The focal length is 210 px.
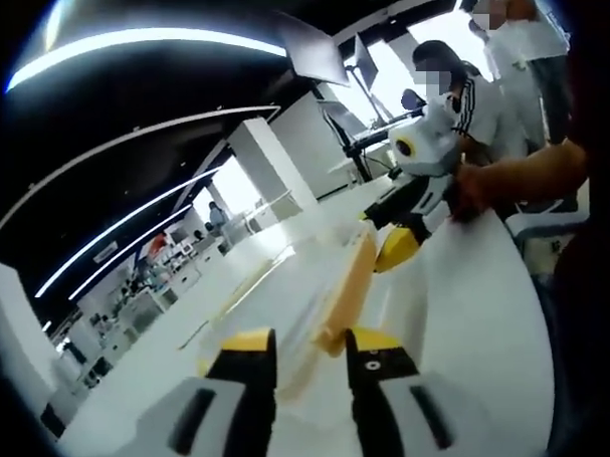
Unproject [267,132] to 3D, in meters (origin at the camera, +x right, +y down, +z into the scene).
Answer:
(-0.846, -2.187, 4.409)

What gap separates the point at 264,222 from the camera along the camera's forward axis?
10.388ft

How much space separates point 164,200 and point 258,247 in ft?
18.576

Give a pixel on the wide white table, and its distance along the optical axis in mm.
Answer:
(475,313), 118 mm

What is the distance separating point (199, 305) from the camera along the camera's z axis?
1.858 feet

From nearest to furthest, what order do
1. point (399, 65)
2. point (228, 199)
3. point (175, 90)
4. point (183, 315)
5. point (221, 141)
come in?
point (183, 315), point (175, 90), point (399, 65), point (221, 141), point (228, 199)

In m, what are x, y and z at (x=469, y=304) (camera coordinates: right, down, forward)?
(0.139, 0.064, 0.130)

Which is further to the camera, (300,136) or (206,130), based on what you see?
(300,136)

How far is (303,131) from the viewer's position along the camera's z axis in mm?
4713

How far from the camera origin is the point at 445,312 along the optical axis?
142 mm

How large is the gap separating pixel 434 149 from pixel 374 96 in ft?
4.847

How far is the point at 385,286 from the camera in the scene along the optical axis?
0.736ft

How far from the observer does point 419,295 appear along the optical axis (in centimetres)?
18.0

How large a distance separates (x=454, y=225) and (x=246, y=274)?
1.731ft

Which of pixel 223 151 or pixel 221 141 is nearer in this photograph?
pixel 221 141

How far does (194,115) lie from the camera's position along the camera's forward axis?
269.8 cm

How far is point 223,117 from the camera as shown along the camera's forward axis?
360.1cm

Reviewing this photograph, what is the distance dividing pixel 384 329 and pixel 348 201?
1.694ft
